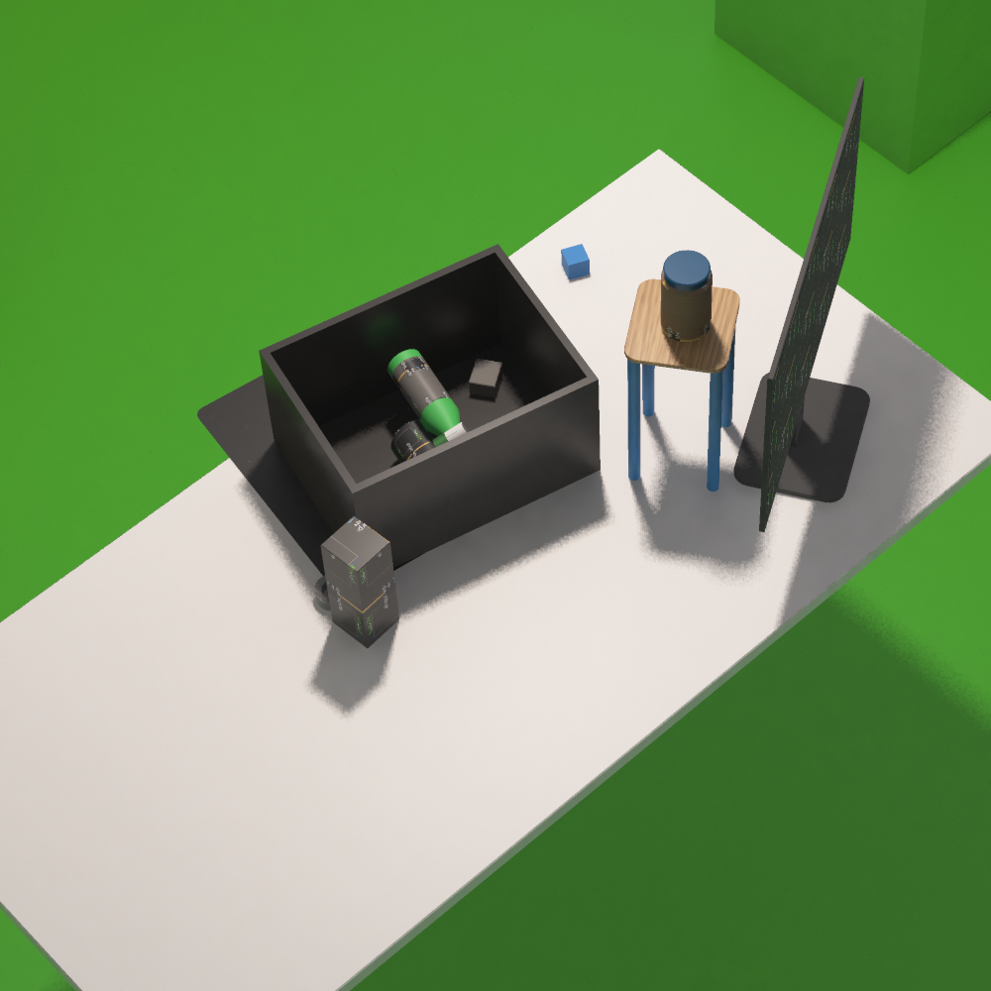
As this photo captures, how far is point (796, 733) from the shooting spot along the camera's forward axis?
516.5 cm

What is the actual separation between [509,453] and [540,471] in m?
0.091

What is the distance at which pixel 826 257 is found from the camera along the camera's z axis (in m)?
4.206

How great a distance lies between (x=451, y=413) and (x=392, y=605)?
312mm

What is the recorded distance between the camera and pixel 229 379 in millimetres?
5685

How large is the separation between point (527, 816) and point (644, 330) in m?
0.710

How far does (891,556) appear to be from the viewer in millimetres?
5378

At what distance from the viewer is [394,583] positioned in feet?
13.774

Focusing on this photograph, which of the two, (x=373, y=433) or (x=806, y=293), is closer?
(x=806, y=293)

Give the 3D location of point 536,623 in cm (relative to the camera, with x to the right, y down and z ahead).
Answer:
(6.0, 18.6, 426.1)

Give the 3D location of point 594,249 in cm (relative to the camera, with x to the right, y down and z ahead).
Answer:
(15.7, -39.2, 467.5)

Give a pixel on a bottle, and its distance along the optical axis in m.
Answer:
(423, 391), 4.361 m

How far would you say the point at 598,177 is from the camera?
5952 millimetres

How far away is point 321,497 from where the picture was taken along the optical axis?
4.339m

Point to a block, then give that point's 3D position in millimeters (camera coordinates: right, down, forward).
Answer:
[486, 378], at (-14, -179, 4489)

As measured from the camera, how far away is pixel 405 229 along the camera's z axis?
5.892 m

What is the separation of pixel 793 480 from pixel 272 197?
1.903 m

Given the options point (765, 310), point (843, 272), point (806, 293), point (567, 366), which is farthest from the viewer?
point (843, 272)

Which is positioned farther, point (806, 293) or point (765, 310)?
point (765, 310)
